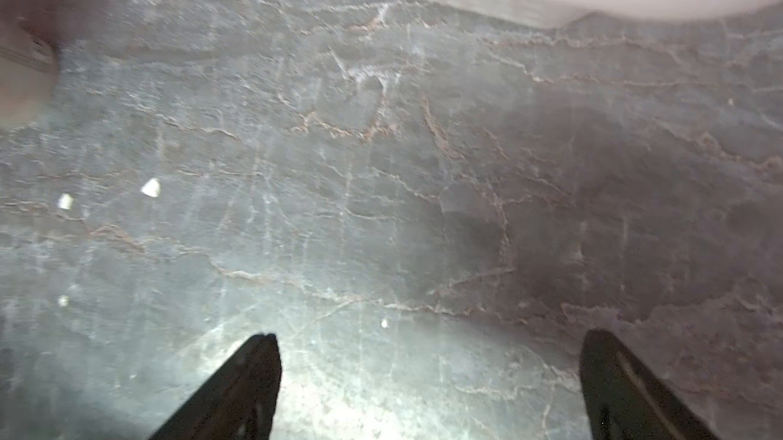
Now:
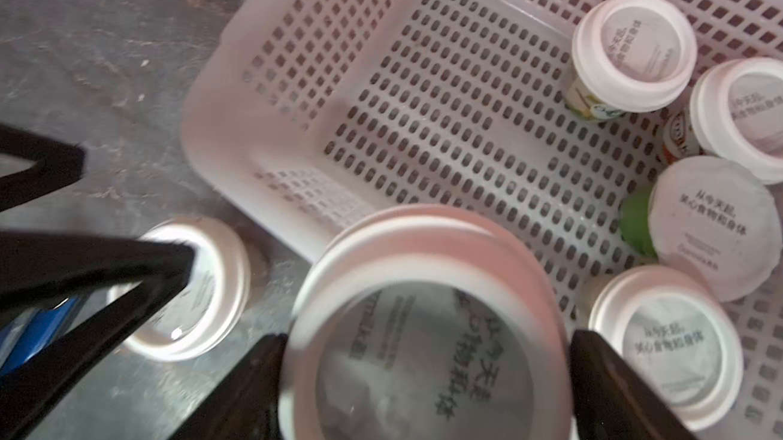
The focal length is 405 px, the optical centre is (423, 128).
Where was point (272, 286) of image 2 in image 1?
[64, 75]
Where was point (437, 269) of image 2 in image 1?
moved
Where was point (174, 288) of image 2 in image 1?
moved
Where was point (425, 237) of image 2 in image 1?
moved
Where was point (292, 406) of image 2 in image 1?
moved
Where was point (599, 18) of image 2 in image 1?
out of view
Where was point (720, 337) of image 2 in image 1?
out of view
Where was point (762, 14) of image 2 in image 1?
out of view
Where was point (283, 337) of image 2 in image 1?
on the gripper
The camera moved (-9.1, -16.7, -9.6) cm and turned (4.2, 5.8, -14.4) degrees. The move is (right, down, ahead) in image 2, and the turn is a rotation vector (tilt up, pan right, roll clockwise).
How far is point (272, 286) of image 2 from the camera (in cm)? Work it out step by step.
In image 1: (64, 75)
Lens distortion: small, but non-square pixels can throw off triangulation
Estimated depth ≈ 29.2 cm
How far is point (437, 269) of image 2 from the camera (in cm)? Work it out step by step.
In image 1: it moved, so can't triangulate
Estimated depth ≈ 8.3 cm
